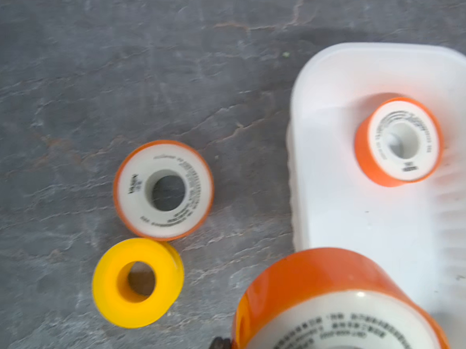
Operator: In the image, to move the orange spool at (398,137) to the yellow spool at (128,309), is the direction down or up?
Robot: down
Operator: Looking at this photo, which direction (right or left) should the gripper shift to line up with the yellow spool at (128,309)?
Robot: left
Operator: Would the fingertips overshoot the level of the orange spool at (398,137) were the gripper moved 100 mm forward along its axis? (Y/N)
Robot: N
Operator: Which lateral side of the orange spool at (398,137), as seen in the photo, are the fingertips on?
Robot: left
